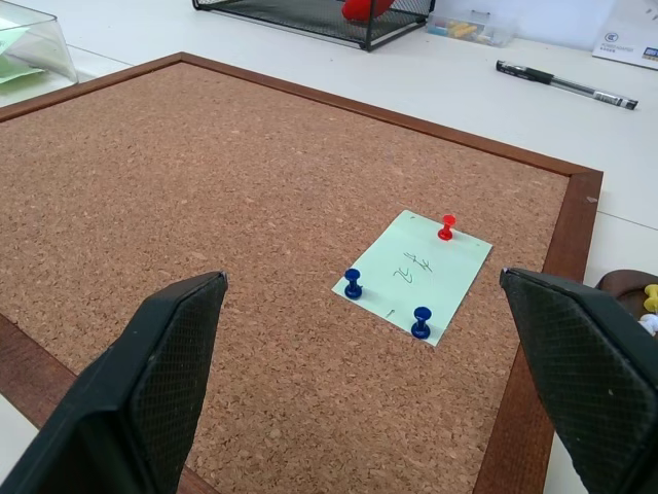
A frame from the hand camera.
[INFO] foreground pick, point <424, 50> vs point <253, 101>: point <253, 101>
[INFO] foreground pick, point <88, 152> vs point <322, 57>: point <88, 152>
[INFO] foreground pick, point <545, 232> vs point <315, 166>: point <545, 232>
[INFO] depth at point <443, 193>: 238 millimetres
